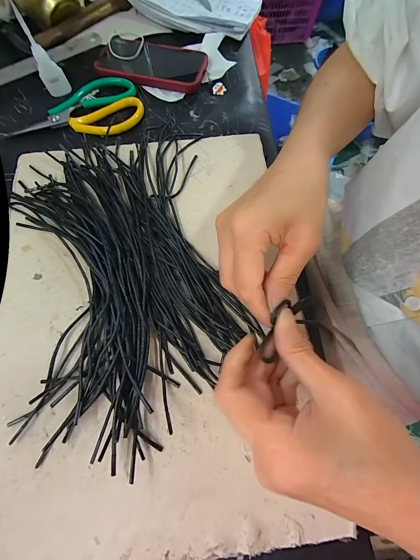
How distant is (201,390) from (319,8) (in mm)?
2547

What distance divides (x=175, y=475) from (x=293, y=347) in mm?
143

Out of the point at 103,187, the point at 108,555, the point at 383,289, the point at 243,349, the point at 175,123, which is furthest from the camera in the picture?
the point at 175,123

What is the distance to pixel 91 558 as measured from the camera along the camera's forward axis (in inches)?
7.34

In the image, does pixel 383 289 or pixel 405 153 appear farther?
pixel 383 289

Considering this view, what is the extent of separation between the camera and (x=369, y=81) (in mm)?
203

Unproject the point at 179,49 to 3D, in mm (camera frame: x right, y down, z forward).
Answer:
(-52, -383, 373)

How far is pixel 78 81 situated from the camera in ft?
1.21

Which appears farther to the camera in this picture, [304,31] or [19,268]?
[304,31]

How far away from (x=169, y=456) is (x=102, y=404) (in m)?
0.07

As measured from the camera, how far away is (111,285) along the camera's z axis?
8.93 inches

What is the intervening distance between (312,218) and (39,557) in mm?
309

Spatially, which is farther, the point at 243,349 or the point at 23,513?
the point at 23,513

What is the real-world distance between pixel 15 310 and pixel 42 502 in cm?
15.8

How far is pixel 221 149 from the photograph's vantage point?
0.951 ft

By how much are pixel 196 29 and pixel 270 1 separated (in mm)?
1747

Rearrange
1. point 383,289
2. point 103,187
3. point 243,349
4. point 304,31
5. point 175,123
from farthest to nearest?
point 304,31 → point 175,123 → point 103,187 → point 383,289 → point 243,349

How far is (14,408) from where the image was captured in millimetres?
211

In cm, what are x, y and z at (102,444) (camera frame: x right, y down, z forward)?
(-8.0, 12.1, 18.5)

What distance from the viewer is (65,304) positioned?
9.30 inches

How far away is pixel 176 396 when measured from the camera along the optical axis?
21.4 cm

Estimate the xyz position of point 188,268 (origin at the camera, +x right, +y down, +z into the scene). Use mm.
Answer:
(-22, -13, 235)

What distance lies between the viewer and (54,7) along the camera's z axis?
35.3 cm
